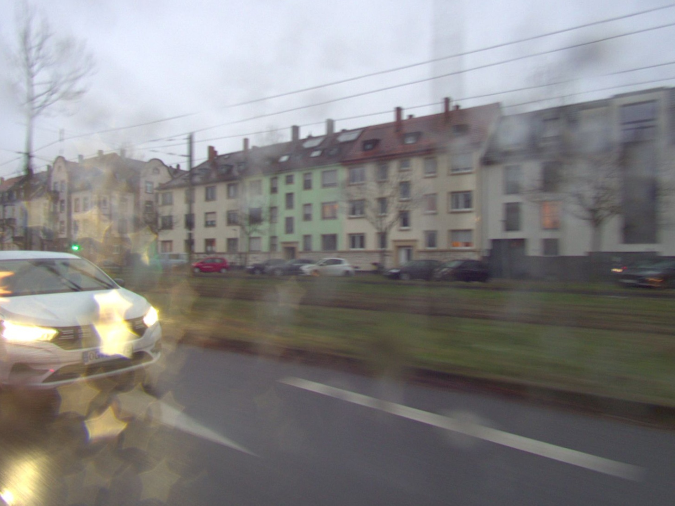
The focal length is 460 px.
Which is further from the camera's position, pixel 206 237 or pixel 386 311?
pixel 206 237

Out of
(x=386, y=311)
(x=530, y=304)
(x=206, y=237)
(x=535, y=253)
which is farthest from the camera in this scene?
(x=206, y=237)

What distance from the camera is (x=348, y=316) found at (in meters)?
9.09

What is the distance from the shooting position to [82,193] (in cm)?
7088

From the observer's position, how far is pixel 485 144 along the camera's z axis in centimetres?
3853

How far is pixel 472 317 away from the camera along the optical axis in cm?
964

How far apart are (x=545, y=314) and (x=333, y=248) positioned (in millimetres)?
36101

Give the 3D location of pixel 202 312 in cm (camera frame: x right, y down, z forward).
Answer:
(-284, 122, 956)

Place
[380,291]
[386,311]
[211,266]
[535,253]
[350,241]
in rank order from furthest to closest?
[350,241], [211,266], [535,253], [380,291], [386,311]

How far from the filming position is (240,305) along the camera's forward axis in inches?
422

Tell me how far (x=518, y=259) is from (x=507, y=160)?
7.53 metres

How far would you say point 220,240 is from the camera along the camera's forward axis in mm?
53993

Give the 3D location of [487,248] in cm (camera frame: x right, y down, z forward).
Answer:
(1190, -37, 3759)

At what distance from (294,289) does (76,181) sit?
6995 centimetres

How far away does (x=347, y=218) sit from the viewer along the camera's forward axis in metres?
44.5

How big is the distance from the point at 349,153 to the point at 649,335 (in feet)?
131

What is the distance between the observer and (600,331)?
302 inches

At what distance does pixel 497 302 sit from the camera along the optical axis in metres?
12.8

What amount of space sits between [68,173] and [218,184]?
35328mm

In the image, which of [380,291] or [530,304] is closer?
[530,304]

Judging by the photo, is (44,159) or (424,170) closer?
(44,159)

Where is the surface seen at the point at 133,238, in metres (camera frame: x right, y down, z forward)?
(-33.46, -2.30, 73.44)

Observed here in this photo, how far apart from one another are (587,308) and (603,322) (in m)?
2.79
